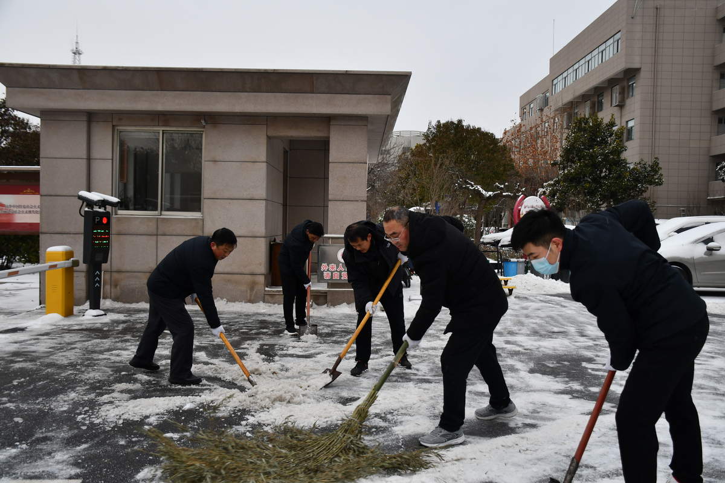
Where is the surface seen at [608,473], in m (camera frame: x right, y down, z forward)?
(1.49, 1.40, 3.04)

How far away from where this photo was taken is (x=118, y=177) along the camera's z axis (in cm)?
915

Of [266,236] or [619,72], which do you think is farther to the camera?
[619,72]

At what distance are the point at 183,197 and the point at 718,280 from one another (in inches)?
432

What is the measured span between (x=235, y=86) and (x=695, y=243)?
32.7ft

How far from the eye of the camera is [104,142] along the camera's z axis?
9016 mm

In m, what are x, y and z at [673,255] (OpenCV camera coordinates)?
(6.65, 0.30, 10.77)

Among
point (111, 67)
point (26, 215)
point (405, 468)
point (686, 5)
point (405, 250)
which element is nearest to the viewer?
point (405, 468)

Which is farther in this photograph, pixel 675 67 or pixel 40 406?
pixel 675 67

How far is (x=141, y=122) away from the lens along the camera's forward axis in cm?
905

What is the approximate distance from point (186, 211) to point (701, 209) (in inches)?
1204

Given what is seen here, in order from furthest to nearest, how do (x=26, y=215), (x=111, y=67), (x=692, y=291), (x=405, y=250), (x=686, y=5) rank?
(x=686, y=5) → (x=26, y=215) → (x=111, y=67) → (x=405, y=250) → (x=692, y=291)

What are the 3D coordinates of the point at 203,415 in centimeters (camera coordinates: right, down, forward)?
(-124, 136, 392)

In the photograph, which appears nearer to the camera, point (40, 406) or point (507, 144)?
point (40, 406)

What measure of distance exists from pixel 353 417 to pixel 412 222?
1.40 metres

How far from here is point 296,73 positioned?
8.56 meters

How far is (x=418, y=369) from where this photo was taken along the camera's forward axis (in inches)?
207

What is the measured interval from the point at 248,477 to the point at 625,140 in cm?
3542

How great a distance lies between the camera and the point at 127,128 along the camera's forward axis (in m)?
9.11

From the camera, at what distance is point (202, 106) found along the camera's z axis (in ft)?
28.6

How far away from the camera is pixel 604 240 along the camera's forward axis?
246cm

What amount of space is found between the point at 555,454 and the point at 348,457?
137cm

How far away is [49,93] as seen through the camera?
28.5 feet
